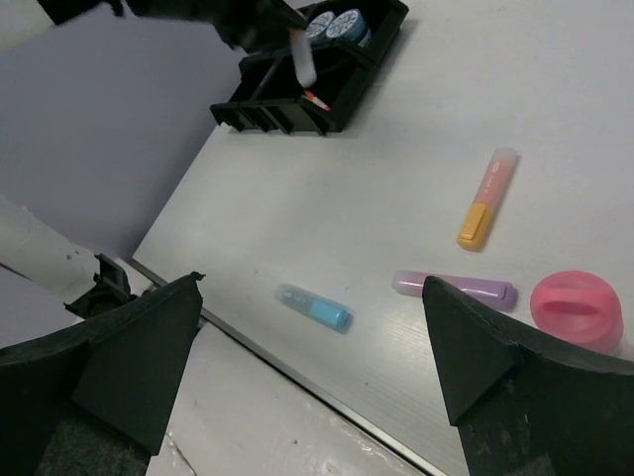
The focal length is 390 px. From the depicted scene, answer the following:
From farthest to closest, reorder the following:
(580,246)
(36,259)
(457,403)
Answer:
(36,259) > (580,246) > (457,403)

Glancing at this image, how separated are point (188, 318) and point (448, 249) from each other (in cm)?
31.8

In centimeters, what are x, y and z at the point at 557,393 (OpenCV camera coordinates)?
(3.8, 2.6, 6.3)

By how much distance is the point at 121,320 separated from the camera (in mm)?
97

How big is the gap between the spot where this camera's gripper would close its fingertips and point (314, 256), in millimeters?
360

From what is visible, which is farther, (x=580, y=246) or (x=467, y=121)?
(x=467, y=121)

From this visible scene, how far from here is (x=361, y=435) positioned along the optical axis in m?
0.359

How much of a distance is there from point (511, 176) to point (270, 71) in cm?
44.9

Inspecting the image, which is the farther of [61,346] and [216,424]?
[216,424]

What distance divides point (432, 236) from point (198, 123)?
684 mm

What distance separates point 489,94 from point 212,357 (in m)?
0.488

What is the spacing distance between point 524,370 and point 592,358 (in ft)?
0.046

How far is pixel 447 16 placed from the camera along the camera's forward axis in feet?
1.944

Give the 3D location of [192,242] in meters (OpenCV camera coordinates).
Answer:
(-0.239, 0.013, 0.699)

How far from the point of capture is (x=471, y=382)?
100 mm

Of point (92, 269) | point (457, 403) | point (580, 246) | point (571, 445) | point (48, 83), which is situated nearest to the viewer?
point (571, 445)

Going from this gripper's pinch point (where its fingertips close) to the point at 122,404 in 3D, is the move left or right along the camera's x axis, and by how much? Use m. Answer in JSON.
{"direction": "left", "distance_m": 0.044}

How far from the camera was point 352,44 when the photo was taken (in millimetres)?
582

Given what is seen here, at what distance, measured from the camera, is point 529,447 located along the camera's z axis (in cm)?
7.2

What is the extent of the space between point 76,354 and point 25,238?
47.1cm

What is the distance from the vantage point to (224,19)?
42.6 centimetres

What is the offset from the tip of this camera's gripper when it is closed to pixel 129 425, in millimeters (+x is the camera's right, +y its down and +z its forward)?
(-44, 29, -52)

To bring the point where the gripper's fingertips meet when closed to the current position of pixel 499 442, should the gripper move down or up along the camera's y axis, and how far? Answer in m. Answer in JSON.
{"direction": "down", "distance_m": 0.026}

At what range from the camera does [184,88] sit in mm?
866

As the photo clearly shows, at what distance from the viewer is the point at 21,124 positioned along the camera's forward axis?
68.2 cm

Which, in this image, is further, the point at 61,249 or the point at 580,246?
the point at 61,249

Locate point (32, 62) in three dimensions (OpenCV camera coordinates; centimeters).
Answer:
(-51.6, -30.3, 67.8)
